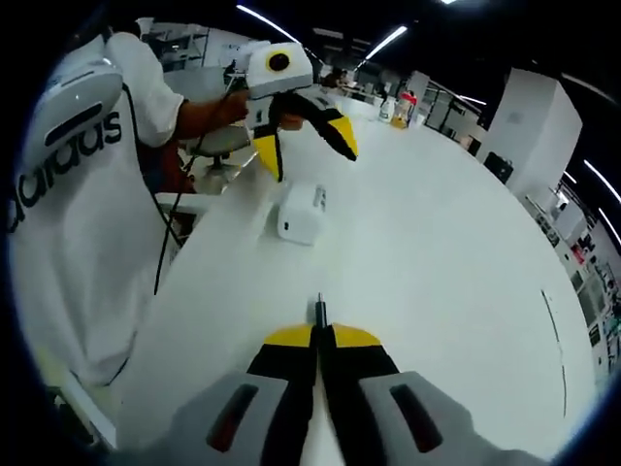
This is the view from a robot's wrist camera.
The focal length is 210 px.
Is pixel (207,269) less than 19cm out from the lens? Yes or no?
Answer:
yes
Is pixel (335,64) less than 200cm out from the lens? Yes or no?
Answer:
no
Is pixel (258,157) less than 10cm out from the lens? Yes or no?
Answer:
no
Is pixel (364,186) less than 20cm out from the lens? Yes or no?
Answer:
no
